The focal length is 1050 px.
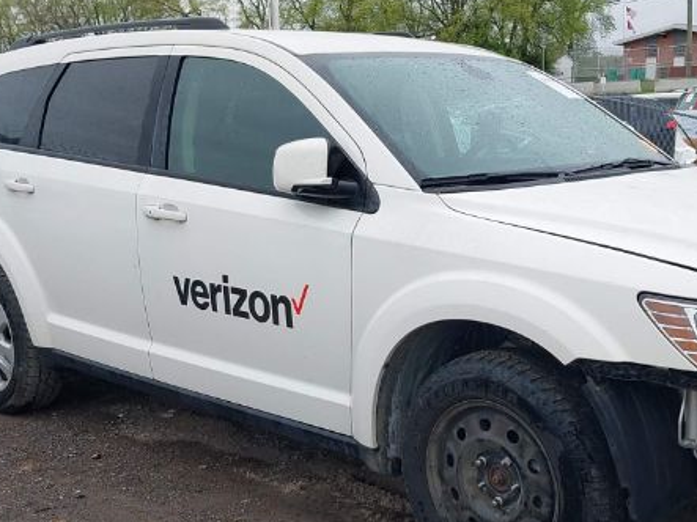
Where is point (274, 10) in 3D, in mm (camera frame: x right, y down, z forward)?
(-550, -1898, 8125)

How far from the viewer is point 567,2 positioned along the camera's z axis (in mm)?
53307

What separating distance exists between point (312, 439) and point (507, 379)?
1.02 m

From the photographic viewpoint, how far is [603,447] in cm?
307

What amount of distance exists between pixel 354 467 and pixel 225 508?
63 cm

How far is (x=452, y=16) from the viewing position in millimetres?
50479

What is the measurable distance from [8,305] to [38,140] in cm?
82

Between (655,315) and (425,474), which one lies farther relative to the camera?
(425,474)

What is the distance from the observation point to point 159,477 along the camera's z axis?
4.79 metres

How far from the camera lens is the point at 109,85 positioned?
4.88m

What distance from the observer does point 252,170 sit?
13.4 feet

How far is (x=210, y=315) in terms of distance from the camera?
4.23m

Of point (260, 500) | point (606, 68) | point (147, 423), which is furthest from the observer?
point (606, 68)

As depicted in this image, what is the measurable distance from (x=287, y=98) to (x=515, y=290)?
1323 millimetres

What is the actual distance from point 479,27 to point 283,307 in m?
48.2

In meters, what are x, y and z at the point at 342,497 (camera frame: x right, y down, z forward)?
(-0.02, 0.99, 4.41)

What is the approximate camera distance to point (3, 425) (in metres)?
5.63

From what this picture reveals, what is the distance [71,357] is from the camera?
510cm

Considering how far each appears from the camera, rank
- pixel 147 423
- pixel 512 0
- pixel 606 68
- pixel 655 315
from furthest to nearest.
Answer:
1. pixel 606 68
2. pixel 512 0
3. pixel 147 423
4. pixel 655 315

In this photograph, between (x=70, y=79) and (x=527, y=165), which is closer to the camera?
(x=527, y=165)

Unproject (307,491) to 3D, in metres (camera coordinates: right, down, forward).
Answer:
(-0.17, 0.98, 4.50)

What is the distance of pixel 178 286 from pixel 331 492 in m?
1.07

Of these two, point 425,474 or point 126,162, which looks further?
point 126,162
